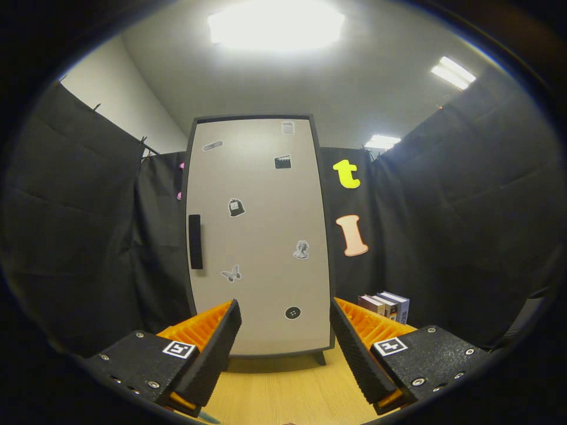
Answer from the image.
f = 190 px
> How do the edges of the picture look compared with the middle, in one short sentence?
The edges fade into a dark, rounded border, while the middle is bright.
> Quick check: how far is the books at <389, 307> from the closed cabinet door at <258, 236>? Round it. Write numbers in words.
forty-eight centimetres
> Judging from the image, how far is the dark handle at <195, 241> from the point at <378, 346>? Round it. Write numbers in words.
forty-three centimetres
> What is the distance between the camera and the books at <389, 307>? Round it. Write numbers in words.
forty-eight centimetres
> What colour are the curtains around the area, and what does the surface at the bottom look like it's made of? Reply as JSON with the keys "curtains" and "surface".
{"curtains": "black", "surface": "wood"}
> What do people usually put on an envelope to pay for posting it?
A postage stamp
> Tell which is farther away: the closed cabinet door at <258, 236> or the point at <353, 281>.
the point at <353, 281>
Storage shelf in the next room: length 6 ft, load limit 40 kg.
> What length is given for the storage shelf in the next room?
6 ft
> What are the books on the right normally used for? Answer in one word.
Reading
